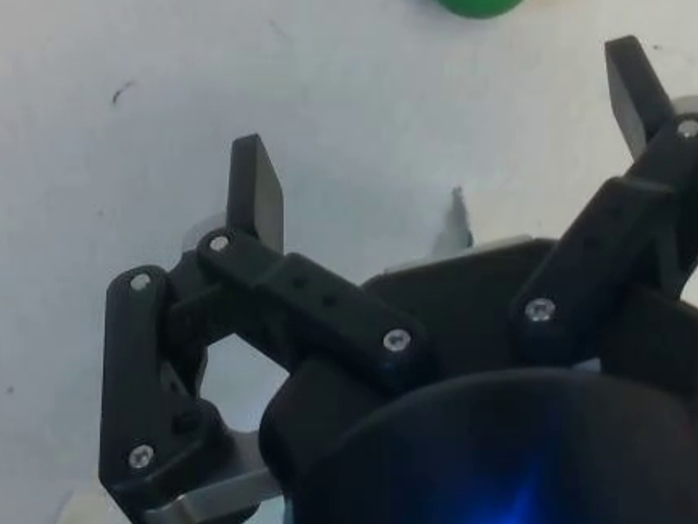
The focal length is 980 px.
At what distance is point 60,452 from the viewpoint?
1.918ft

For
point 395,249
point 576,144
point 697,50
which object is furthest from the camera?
point 395,249

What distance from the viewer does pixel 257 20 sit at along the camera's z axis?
1.317ft

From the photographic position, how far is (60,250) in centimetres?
48.8

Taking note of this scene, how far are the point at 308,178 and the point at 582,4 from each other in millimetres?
140

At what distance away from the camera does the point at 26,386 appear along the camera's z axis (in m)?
0.551

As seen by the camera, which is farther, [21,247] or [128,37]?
[21,247]

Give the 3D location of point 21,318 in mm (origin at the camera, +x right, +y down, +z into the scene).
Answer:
(-174, 30, 519)

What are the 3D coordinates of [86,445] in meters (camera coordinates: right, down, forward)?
(-0.156, 0.109, 0.579)

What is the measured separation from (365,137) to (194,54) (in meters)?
0.082

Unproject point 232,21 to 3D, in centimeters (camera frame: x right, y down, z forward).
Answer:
(-4.8, -9.9, 40.3)

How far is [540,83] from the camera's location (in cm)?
41.0

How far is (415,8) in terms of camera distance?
1.291ft

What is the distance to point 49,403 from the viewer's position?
0.559m

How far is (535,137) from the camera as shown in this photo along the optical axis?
0.426 m

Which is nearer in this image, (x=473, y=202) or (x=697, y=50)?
(x=697, y=50)

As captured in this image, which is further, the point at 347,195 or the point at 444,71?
the point at 347,195

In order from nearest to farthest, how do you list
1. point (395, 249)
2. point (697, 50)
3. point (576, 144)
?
point (697, 50) < point (576, 144) < point (395, 249)

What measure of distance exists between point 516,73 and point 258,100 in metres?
0.110

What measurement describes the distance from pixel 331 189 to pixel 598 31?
134mm

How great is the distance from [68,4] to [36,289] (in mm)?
165

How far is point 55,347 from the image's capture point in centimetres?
53.1
